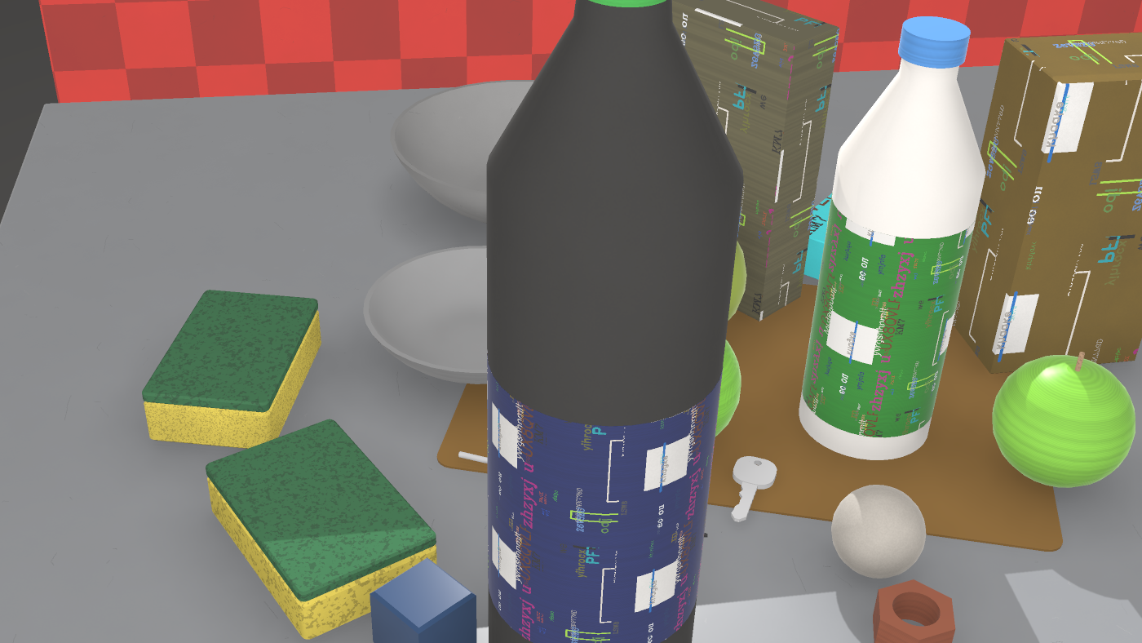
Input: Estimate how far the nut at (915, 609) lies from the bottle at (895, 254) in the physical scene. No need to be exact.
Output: About 16 centimeters.
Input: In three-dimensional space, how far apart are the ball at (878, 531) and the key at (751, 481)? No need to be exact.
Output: About 9 centimeters.
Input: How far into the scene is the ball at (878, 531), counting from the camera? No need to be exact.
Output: About 61 centimeters.
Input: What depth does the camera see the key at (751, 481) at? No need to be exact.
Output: About 68 centimeters.
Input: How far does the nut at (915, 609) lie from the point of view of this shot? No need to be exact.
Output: About 61 centimeters.
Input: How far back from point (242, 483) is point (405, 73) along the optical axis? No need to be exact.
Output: About 55 centimeters.
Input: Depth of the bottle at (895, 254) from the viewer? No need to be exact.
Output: About 64 centimeters.
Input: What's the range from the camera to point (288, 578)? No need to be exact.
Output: About 58 centimeters.
